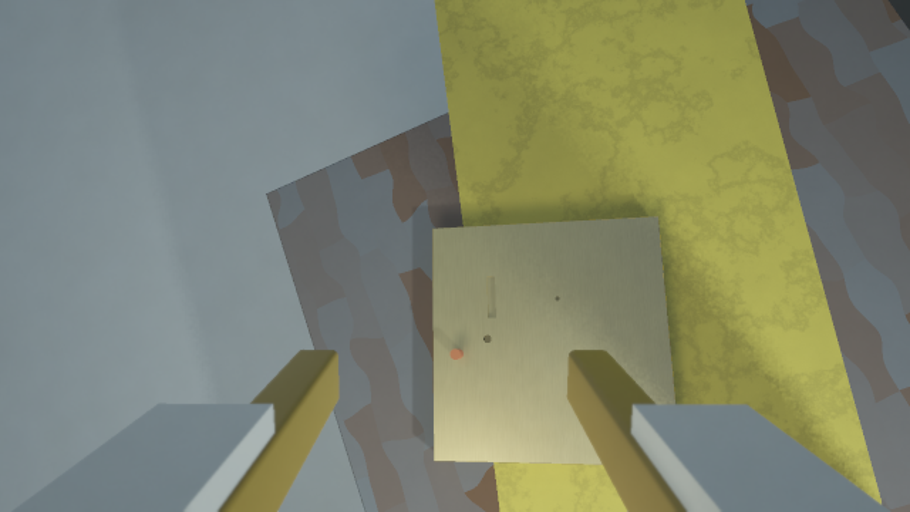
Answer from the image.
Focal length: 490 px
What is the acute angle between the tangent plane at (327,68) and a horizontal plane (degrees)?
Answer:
approx. 0°
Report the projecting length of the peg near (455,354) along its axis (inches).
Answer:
approx. 0.7 inches
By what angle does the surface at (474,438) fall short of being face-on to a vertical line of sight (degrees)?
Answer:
approx. 0°
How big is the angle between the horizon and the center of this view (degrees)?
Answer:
approx. 76°
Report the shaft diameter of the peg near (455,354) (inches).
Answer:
approx. 0.4 inches
